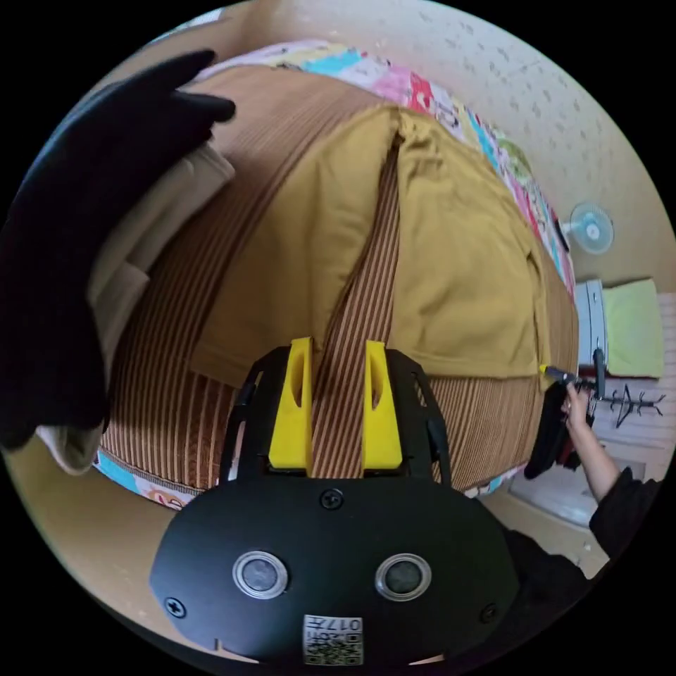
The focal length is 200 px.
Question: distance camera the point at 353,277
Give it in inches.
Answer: 8.6

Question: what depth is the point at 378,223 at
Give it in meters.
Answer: 0.232

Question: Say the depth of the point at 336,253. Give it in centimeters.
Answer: 20.7

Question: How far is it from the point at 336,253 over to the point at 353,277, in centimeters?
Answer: 3.3

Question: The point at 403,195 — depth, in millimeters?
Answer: 237

